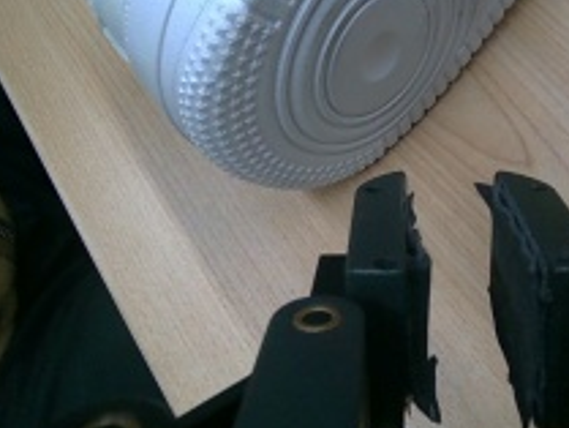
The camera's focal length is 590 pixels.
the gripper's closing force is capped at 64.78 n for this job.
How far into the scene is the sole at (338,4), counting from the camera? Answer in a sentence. The camera is separated from the sole at (338,4) by 11.6 cm.
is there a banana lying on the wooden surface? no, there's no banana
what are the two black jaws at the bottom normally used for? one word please gripping
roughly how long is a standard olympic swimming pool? an olympic swimming pool is about 50 metres long.
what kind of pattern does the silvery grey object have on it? it has raised concentric rings with lots of little bumps near the edge.
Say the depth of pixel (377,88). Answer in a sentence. Pixel (377,88) is at a depth of 14.1 cm.
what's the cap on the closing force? 64.78 n
